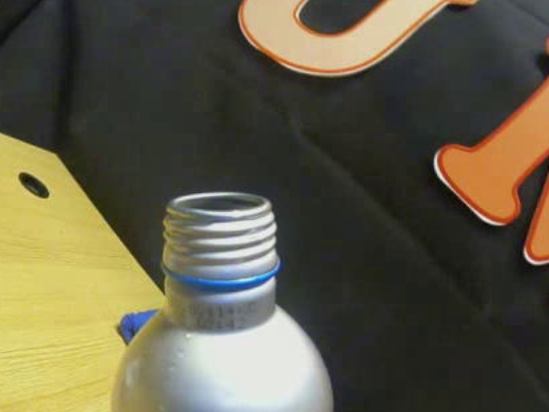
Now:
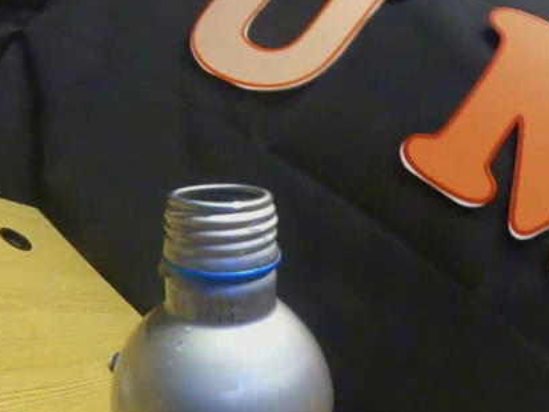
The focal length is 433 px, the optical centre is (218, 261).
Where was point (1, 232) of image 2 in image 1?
[21, 177]
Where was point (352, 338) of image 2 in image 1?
[356, 337]
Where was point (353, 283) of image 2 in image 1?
[364, 277]
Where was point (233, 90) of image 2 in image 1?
[277, 68]
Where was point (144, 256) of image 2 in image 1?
[161, 220]
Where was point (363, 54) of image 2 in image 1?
[414, 54]
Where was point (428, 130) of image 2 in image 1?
[465, 142]
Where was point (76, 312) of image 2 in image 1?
[88, 270]
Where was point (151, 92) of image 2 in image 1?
[192, 57]
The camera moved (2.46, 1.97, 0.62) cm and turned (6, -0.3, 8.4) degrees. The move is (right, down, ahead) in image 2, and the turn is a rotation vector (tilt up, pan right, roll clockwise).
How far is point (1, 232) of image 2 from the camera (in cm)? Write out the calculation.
Match in image 1: (21, 177)
Lens distortion: too large to triangulate
Estimated depth ~ 64.4 cm
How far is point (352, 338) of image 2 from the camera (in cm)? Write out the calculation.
Match in image 1: (356, 337)
Lens distortion: too large to triangulate
Estimated depth ~ 48.0 cm
